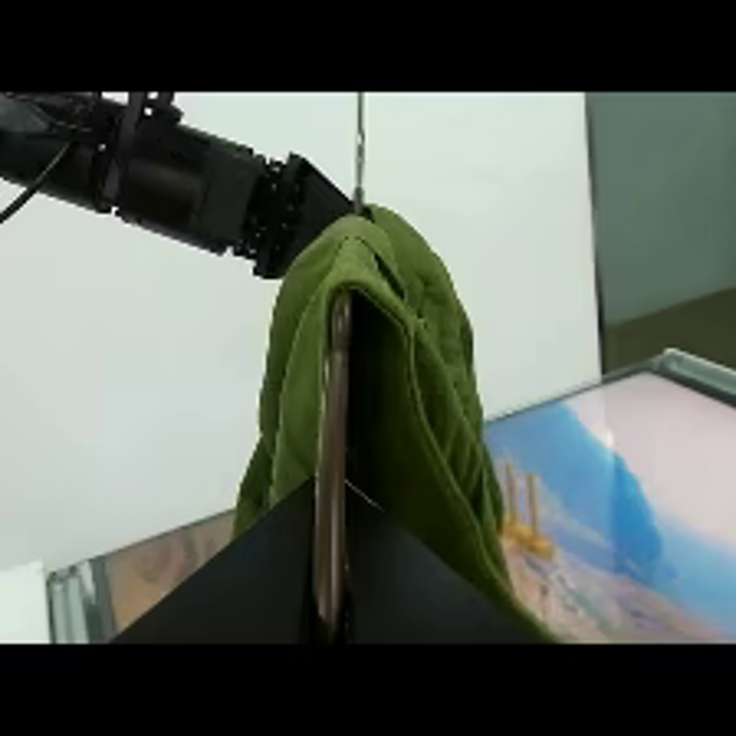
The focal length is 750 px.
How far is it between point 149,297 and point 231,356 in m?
0.138

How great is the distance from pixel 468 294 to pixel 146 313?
0.483 metres

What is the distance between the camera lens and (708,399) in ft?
3.728

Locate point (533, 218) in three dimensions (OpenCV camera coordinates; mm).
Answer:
(325, -286, 1145)

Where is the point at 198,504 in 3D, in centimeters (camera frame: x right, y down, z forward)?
(-17.5, 14.1, 109.4)

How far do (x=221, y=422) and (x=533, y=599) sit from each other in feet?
1.596

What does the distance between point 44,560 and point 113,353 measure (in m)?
0.308

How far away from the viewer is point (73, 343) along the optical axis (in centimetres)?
95.5

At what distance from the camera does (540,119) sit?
1091 mm

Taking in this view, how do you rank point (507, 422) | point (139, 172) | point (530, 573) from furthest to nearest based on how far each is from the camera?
point (507, 422)
point (530, 573)
point (139, 172)

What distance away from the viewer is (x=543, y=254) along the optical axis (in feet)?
3.846

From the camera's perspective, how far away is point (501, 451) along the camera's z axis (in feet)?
3.610

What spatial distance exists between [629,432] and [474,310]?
0.287m

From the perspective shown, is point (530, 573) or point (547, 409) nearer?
point (530, 573)

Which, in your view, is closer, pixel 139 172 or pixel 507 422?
pixel 139 172

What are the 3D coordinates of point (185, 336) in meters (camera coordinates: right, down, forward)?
(-0.178, -0.094, 1.004)

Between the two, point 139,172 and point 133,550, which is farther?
point 133,550

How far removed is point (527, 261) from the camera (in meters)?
1.166

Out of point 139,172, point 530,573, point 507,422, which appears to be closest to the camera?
point 139,172

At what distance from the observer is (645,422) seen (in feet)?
3.627

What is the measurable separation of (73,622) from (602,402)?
835 millimetres

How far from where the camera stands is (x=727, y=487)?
36.36 inches

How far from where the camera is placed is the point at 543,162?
1.118 m
